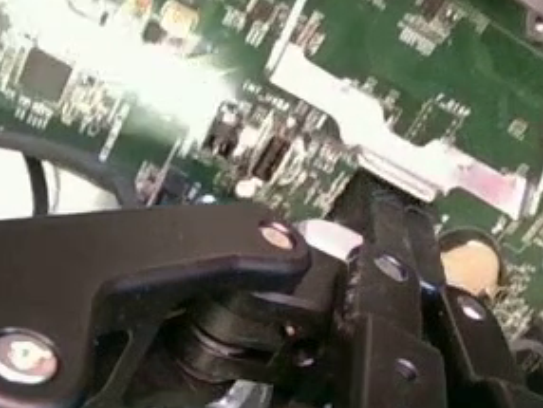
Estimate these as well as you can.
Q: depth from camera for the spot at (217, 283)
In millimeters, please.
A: about 105 millimeters
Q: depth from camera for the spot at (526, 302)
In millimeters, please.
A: about 218 millimeters
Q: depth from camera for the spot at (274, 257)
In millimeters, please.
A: about 115 millimeters
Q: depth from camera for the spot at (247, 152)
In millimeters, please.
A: about 196 millimeters
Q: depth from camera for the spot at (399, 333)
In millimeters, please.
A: about 100 millimeters
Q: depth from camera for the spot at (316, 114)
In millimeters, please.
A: about 196 millimeters
